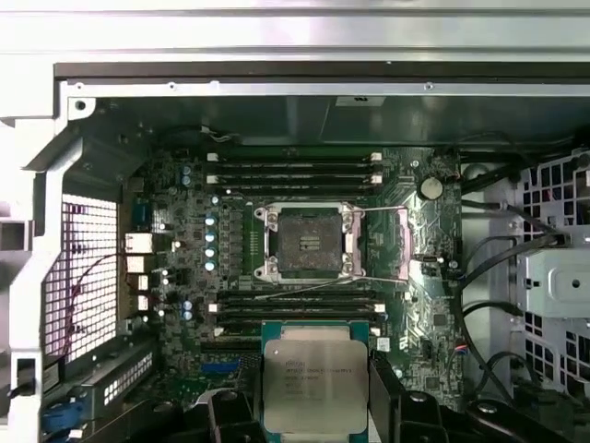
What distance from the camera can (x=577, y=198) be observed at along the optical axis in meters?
0.28

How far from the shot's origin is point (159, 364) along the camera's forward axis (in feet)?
1.11

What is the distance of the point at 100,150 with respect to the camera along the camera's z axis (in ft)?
0.77

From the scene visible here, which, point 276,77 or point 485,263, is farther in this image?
point 485,263

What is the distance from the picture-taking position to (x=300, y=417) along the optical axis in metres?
0.15

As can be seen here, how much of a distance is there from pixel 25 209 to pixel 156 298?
0.15 meters

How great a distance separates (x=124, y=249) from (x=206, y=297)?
8.3 centimetres

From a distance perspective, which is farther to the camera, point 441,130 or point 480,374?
point 480,374

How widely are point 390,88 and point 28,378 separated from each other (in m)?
0.25

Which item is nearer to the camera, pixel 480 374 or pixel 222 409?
pixel 222 409

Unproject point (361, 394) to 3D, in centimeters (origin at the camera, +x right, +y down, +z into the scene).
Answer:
(2.8, 6.9, 14.9)

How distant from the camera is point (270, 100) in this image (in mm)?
232

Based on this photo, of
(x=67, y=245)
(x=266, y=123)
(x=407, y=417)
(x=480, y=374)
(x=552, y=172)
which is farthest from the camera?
(x=480, y=374)

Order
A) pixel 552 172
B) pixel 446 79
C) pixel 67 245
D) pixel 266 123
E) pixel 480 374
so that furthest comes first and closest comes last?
pixel 480 374 → pixel 552 172 → pixel 266 123 → pixel 67 245 → pixel 446 79

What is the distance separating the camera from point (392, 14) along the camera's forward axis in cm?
36.7

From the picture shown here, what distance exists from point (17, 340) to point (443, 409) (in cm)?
20.7

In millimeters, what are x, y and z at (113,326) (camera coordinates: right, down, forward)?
(-148, 83, 299)

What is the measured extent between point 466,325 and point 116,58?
0.36 metres

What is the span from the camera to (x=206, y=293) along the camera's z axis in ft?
1.12

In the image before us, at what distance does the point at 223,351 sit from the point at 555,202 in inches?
12.51

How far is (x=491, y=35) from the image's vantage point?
1.196 ft

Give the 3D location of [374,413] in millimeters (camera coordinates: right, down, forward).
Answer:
(31, 71, 137)

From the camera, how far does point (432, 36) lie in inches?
14.39
